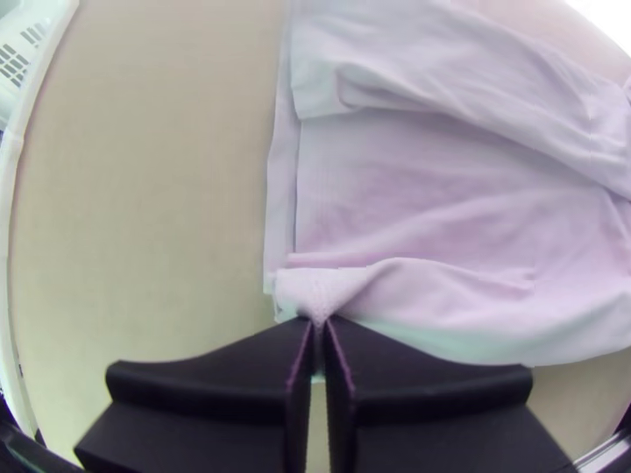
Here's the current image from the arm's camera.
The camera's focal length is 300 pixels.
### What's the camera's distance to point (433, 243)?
18.5 cm.

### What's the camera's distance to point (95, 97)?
17.2 cm.

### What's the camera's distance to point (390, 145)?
18.9 cm.

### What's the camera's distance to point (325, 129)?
18.6 cm.

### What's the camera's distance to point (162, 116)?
17.7 cm.

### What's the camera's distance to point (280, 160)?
18.2 cm.

